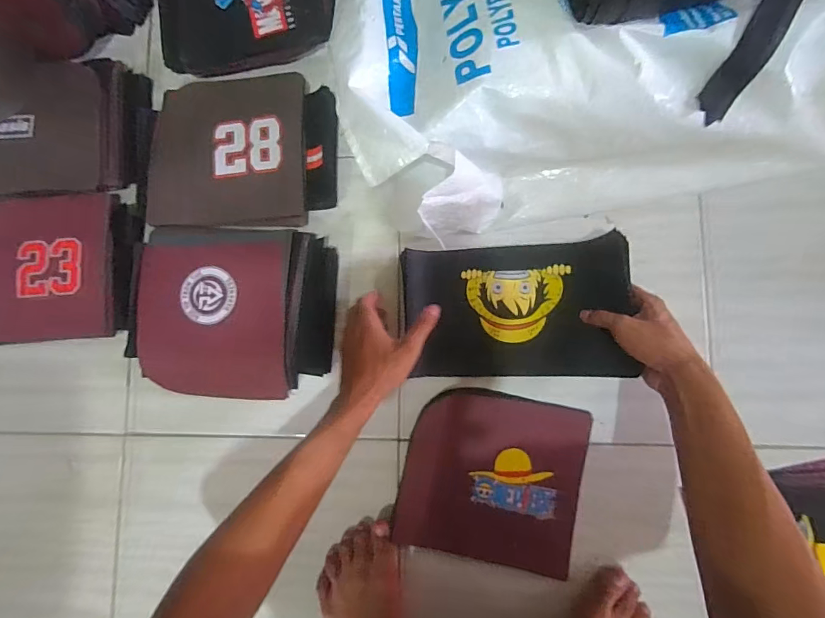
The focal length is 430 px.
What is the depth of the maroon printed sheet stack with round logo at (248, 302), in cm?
59.2
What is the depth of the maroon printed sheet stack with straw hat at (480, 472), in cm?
55.1
